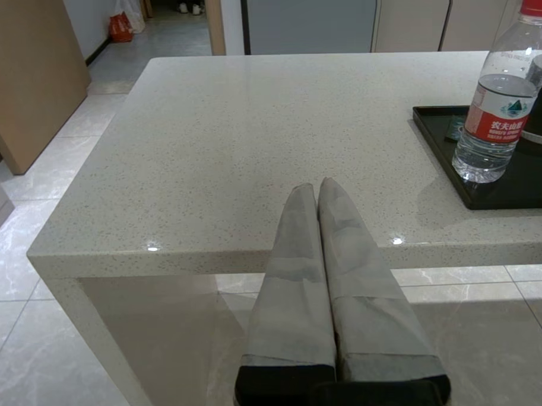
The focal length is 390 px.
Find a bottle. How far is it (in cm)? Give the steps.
Location: (516, 66)
Opposite edges: (480, 77), (535, 98)
Apparent size = √((535 - 480)² + (98 - 77)²) = 59 px
True size ≈ 6.2 cm
Depth = focal length · true size / apparent size = 390 · 6.2 / 59 = 41.0 cm
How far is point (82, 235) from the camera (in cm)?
44.0
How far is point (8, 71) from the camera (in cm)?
206.0
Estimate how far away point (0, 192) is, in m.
1.813
